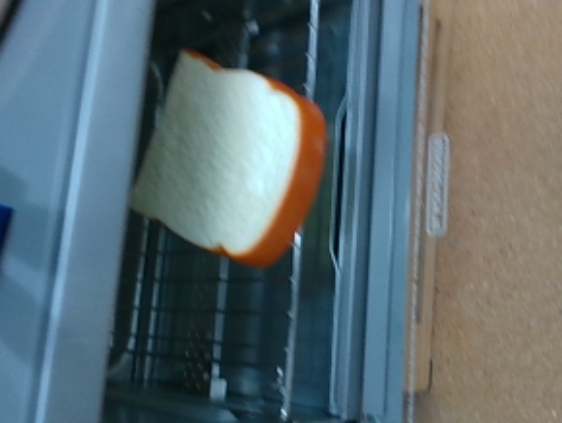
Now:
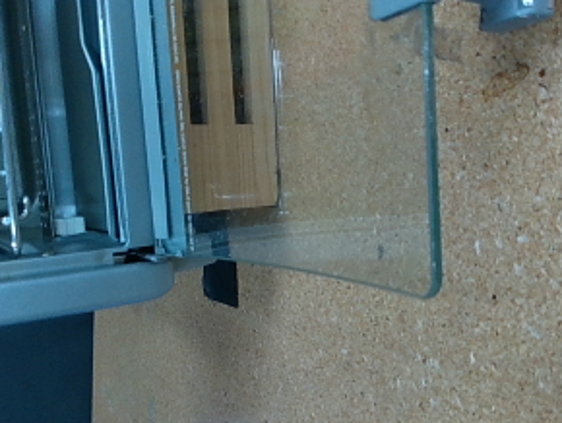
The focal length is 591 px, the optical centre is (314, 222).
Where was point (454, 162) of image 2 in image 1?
out of view
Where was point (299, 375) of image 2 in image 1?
out of view
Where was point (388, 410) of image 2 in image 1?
out of view
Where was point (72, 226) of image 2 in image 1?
[218, 387]
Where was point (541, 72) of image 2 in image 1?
out of view
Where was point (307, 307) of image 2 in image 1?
out of view
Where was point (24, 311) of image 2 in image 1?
out of view
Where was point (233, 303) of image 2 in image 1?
out of view
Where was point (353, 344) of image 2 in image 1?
out of view
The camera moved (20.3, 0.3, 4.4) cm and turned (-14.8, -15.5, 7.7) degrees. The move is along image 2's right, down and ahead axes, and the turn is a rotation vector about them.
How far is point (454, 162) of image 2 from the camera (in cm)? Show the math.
Match in image 1: out of view, so can't triangulate
Depth ≈ 22.1 cm
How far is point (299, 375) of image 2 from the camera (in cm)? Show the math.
Match in image 1: out of view, so can't triangulate
Depth ≈ 33.1 cm
